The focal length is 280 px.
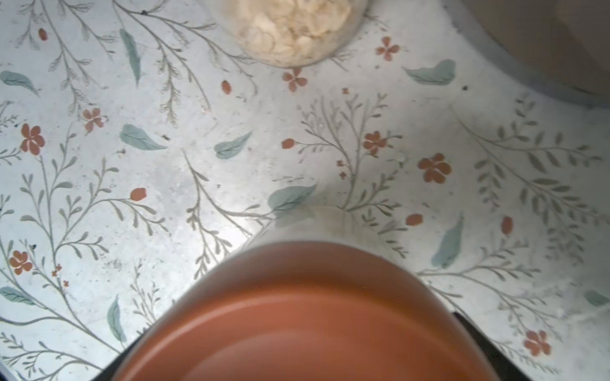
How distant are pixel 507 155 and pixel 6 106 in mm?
310

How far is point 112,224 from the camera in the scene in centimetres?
18.4

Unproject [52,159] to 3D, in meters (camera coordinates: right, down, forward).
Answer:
(-0.162, -0.019, 0.186)

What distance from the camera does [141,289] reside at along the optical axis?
0.608ft

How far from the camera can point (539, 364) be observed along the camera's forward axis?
15.5cm

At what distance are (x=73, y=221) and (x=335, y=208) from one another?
16.8cm

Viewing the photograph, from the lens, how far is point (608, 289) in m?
0.15

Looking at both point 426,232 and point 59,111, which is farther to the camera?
point 59,111

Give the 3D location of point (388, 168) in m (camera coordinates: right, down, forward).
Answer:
(0.047, -0.012, 0.157)

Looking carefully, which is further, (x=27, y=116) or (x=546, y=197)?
(x=27, y=116)

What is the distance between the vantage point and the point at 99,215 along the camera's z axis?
185 mm

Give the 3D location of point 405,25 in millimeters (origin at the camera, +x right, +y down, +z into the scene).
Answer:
(56, -86, 148)

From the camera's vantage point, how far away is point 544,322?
153mm

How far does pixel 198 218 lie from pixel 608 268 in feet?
0.75

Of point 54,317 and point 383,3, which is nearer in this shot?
point 383,3

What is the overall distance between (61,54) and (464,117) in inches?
9.76

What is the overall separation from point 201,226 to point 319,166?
0.08 m

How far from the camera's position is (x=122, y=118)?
177 mm

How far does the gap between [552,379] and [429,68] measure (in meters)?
0.17

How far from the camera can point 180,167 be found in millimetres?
174

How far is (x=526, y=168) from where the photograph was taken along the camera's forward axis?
0.480 ft
